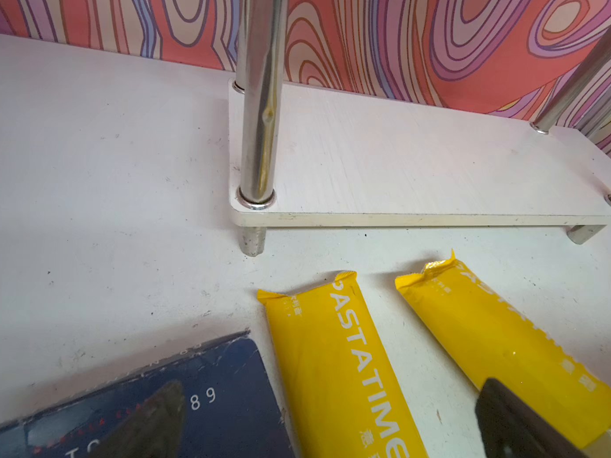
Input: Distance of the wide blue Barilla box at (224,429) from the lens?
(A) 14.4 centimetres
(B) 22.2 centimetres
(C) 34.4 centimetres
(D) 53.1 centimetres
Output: A
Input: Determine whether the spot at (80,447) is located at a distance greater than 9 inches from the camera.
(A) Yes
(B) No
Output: B
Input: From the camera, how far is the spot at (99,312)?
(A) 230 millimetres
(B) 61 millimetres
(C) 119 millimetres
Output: A
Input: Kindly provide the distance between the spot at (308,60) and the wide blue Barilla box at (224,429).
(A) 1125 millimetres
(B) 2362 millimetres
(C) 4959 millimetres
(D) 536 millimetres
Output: D
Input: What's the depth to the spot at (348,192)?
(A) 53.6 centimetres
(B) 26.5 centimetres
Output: B
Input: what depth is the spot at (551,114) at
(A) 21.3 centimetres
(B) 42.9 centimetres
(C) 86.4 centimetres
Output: B
